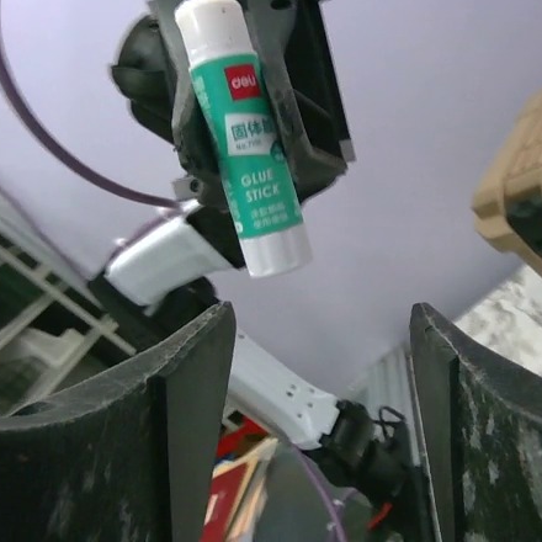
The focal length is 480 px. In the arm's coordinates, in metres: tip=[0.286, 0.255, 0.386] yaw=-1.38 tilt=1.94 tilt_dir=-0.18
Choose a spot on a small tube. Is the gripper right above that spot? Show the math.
Small tube: at (226, 68)
Going straight down, the gripper lands at: (321, 313)
Offset right in the image ≈ 0.032 m, ignoring height (the point only appears left of the landing spot because of the viewpoint)
Offset up in the image ≈ -0.002 m
Image right, in the arm's axes = (cos(yaw), sin(yaw)) = (cos(-1.38), sin(-1.38)) = (0.190, -0.982)
Image up, in the arm's axes = (-sin(yaw), cos(yaw)) = (0.982, 0.190)
Move = offset right × image right + offset up × image up = 0.032 × (0.190, -0.982) + (-0.002) × (0.982, 0.190) = (0.004, -0.032) m
New position = tip + move = (0.286, 0.255) + (0.004, -0.032) = (0.290, 0.223) m
Length of the move = √(0.004² + (-0.032)²) = 0.032 m
Lined up (within 0.02 m)? 0.032 ≥ 0.02, so no
